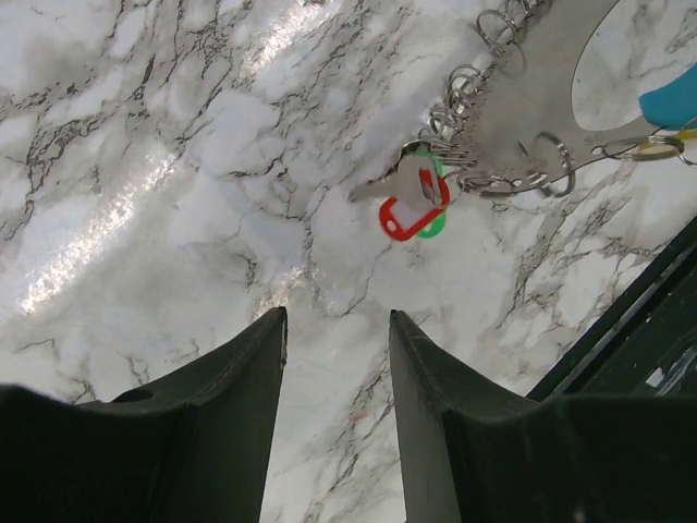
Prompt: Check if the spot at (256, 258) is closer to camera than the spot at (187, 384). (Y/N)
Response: N

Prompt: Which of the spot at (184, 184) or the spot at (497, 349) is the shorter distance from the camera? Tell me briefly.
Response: The spot at (184, 184) is closer.

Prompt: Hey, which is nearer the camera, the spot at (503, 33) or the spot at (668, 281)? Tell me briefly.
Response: The spot at (503, 33) is the nearer one.

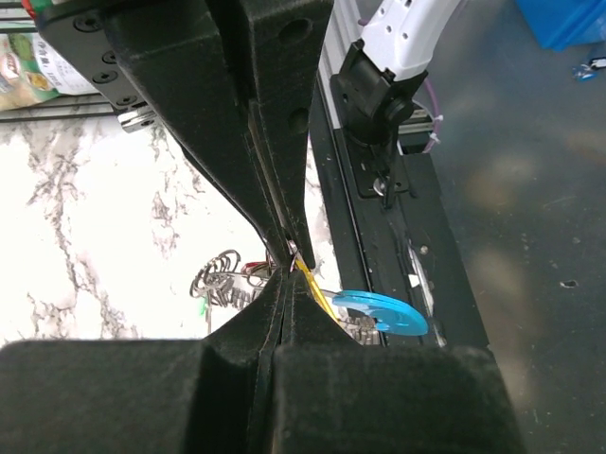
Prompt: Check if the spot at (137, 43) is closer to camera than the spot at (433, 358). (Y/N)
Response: N

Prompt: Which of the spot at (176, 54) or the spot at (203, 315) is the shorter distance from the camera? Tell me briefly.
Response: The spot at (176, 54) is closer.

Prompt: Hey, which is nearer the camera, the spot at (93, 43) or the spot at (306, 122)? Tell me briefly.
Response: The spot at (93, 43) is the nearer one.

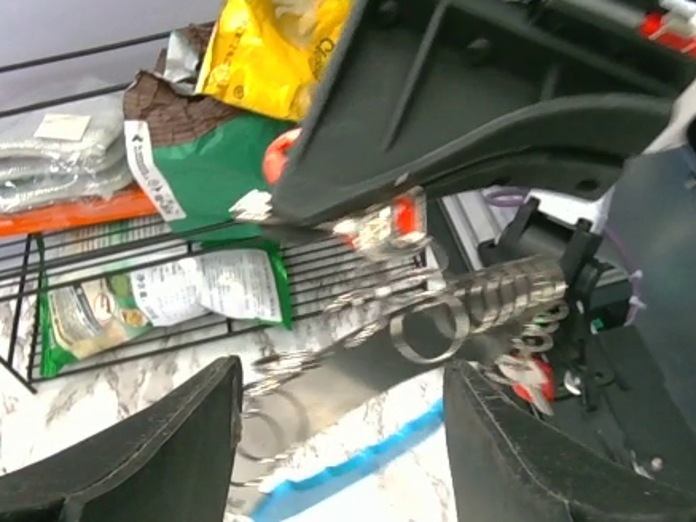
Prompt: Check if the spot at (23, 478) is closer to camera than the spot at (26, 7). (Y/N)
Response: Y

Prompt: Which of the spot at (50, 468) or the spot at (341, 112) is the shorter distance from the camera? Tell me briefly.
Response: The spot at (50, 468) is closer.

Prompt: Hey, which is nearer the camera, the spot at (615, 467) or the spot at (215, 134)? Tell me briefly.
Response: The spot at (615, 467) is the nearer one.

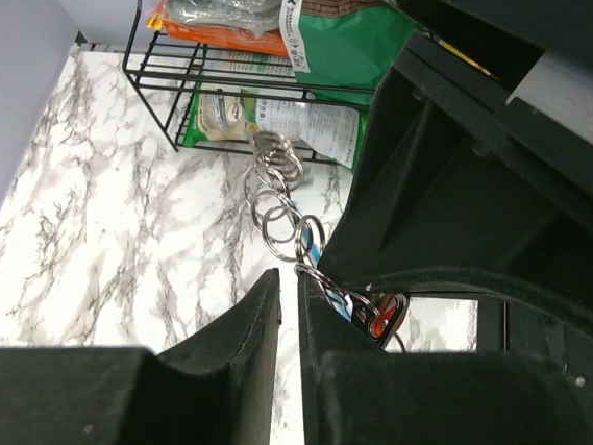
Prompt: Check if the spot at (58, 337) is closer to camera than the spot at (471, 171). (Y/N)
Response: N

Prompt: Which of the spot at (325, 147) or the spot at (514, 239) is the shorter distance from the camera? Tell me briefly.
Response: The spot at (514, 239) is closer.

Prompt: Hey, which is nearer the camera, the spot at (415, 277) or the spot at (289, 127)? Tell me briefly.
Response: The spot at (415, 277) is the nearer one.

